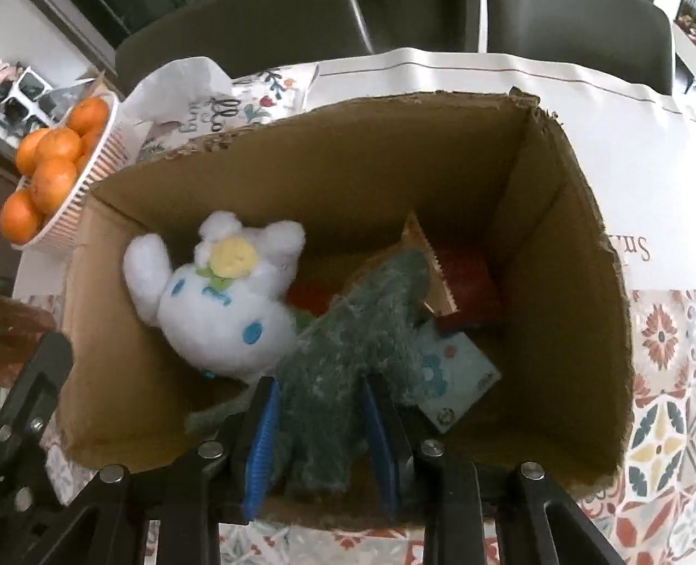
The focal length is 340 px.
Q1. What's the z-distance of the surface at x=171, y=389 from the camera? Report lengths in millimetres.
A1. The distance between the lens and the surface at x=171, y=389 is 200 millimetres.

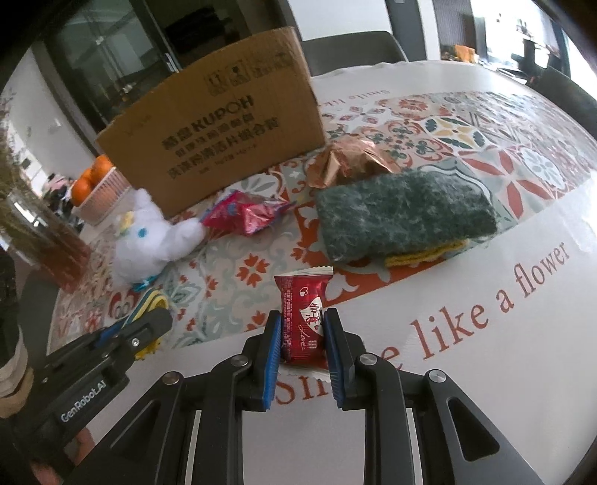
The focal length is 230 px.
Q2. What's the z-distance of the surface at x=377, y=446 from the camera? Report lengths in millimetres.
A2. The distance between the lens and the surface at x=377, y=446 is 40 millimetres.

